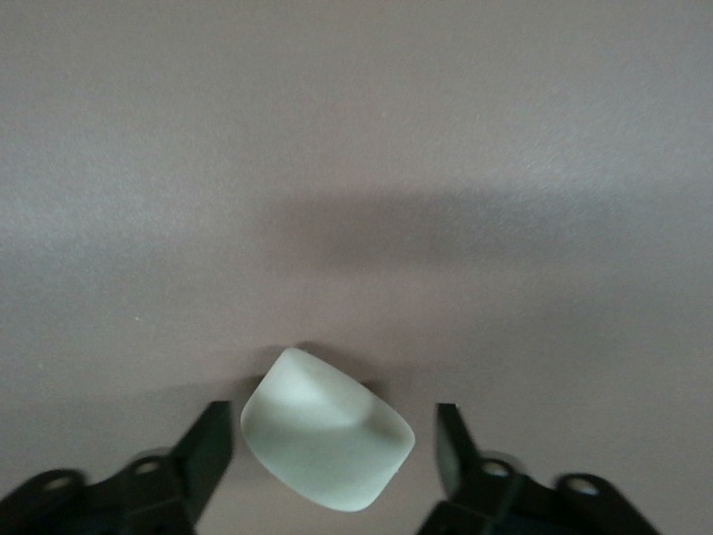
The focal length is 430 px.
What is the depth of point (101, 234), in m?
0.153
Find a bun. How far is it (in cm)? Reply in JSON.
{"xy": [328, 444], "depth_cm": 14.1}
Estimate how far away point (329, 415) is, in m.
0.143
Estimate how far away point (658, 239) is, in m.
0.180
